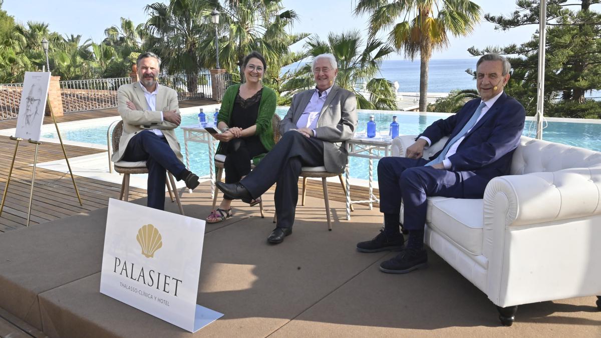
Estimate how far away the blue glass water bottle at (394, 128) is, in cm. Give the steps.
Opposite edges: (395, 116), (394, 138)
Real size ≈ 16.4 cm
Size in the image = √((395 − 394)² + (138 − 116)²) = 22 px
Focal length ≈ 470 px
Distance = focal length × real size / size in the image = 470 × 16.4 / 22 = 350.4 cm
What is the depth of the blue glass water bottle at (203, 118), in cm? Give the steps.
Opposite edges: (200, 108), (204, 126)
Real size ≈ 17.0 cm
Size in the image = √((204 − 200)² + (126 − 108)²) = 18 px
Distance = focal length × real size / size in the image = 470 × 17.0 / 18 = 443.9 cm
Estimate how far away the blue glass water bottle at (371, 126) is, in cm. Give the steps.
Opposite edges: (371, 115), (371, 138)
Real size ≈ 16.0 cm
Size in the image = 138 − 115 = 23 px
Distance = focal length × real size / size in the image = 470 × 16.0 / 23 = 327.0 cm
